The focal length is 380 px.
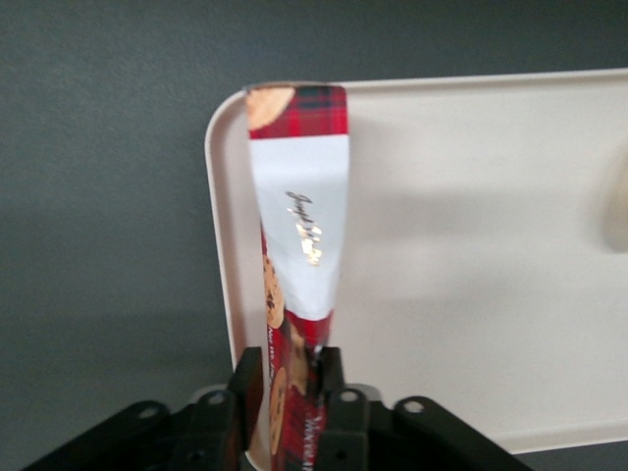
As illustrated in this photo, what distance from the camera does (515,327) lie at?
27.1cm

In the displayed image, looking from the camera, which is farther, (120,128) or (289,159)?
(120,128)

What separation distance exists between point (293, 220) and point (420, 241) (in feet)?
0.431

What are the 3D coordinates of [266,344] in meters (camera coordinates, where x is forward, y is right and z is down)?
(0.256, -0.034, 0.070)

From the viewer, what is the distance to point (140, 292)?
0.787 feet

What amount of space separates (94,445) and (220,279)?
15.2cm

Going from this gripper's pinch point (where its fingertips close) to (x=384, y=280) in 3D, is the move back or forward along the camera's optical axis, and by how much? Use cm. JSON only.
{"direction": "forward", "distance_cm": 9.0}

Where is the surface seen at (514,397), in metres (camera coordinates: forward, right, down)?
(0.285, 0.149, 0.119)

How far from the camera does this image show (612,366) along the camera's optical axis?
289 millimetres

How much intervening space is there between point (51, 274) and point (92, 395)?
0.285 feet

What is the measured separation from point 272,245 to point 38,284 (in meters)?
0.176

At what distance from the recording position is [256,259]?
0.243m

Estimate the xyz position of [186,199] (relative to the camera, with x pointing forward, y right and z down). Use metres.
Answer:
(0.230, -0.078, -0.025)

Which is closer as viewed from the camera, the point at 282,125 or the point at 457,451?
the point at 457,451

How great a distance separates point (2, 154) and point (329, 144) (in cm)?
19.8

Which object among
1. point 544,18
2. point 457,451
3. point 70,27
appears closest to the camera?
point 457,451

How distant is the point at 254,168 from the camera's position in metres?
0.141

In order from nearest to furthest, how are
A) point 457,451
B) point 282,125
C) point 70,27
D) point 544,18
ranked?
1. point 457,451
2. point 282,125
3. point 70,27
4. point 544,18

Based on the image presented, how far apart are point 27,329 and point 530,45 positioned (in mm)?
356

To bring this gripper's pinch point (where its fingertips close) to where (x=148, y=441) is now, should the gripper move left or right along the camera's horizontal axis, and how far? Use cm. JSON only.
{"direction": "left", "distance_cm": 3.3}

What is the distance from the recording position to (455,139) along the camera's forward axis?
236mm

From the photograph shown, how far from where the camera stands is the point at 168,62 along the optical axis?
212 millimetres

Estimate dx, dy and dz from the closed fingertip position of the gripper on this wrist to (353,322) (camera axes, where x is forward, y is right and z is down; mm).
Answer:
(95, 37, 3)

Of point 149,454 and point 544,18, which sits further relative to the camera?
point 544,18

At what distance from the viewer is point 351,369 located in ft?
0.874

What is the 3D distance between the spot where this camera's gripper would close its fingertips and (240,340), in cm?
9.7

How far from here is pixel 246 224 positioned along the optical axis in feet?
0.773
